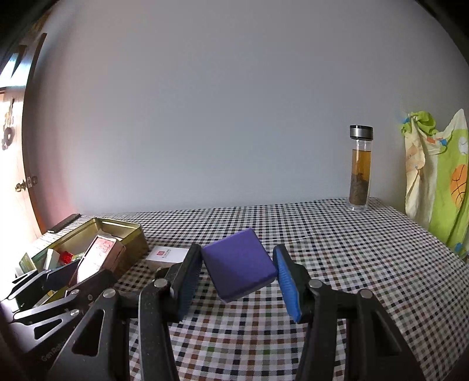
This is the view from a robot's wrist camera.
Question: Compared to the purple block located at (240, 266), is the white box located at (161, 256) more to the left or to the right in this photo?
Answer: left

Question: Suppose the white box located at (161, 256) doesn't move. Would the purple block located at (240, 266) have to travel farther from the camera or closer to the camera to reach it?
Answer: farther

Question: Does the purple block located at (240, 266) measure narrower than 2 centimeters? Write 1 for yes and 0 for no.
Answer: 0

